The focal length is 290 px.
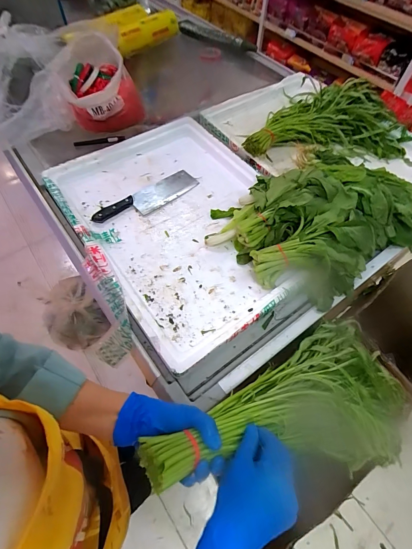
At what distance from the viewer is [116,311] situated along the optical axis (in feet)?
1.756

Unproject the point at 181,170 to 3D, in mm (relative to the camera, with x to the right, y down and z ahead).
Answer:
(-66, -276, 770)

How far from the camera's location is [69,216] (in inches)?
25.03

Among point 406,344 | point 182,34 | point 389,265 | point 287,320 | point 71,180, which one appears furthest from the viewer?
point 182,34

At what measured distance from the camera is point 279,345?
1.729ft

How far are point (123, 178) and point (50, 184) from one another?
0.548 ft

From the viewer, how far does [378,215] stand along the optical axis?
2.045ft

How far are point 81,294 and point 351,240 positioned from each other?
128.7cm

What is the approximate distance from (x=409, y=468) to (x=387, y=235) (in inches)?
46.41

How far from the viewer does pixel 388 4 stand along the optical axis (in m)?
1.591

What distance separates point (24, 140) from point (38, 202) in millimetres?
188

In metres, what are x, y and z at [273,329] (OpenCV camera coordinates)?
(0.131, 0.108, 0.567)

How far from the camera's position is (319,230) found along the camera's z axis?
0.563 meters

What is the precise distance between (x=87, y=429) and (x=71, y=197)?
538mm

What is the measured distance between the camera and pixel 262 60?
3.717 feet

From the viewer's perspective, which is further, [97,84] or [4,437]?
[97,84]

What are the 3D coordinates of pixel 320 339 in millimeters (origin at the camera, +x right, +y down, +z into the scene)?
(197, 111, 500)

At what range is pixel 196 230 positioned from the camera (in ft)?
2.195

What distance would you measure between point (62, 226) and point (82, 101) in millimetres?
317

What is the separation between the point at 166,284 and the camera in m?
0.588

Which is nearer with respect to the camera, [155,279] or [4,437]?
[4,437]

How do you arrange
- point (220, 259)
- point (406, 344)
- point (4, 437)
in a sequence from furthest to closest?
point (406, 344) > point (220, 259) > point (4, 437)

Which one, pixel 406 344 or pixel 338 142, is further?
pixel 406 344
